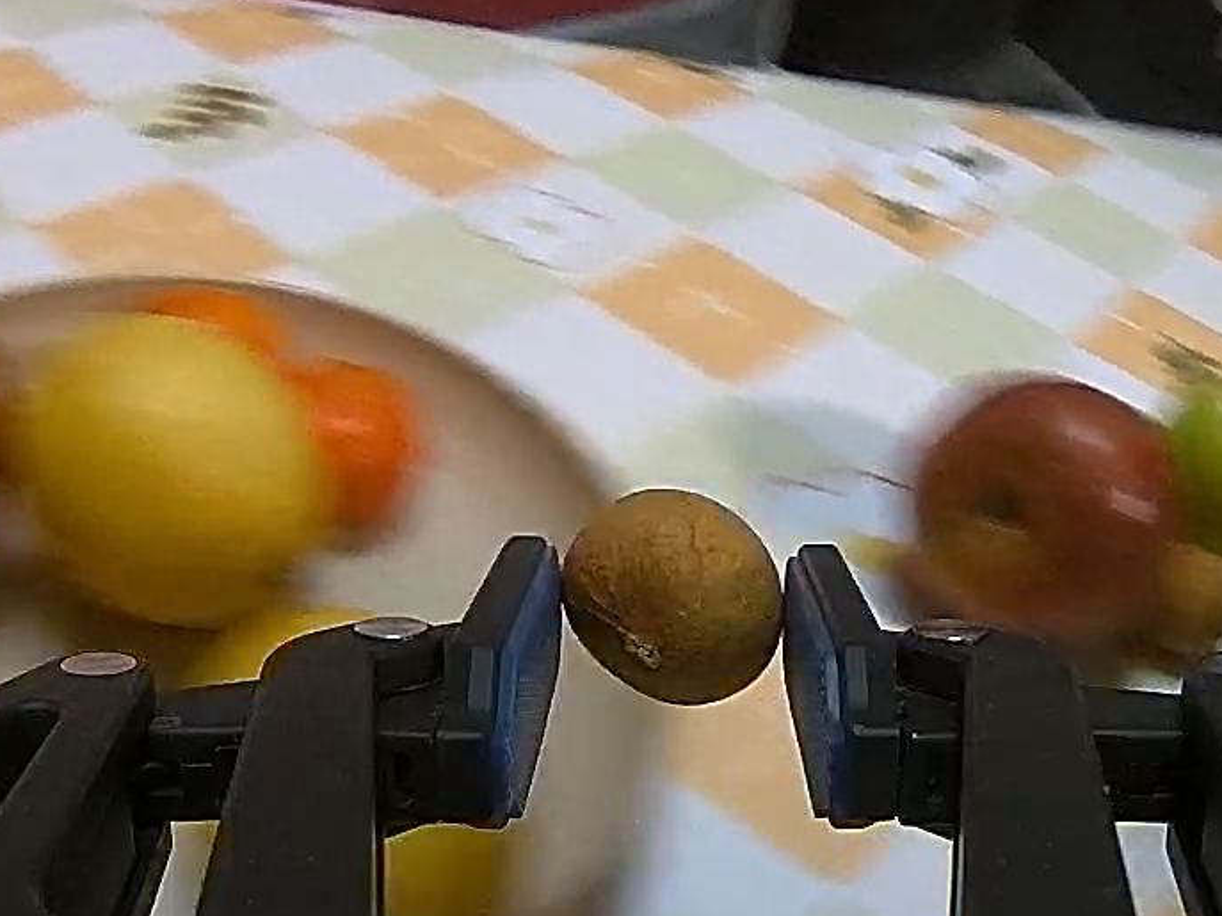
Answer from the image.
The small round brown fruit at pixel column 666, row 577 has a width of 2.6 cm.
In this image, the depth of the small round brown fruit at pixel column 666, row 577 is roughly 14.3 cm.
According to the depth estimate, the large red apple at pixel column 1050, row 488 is 26.5 cm from the camera.
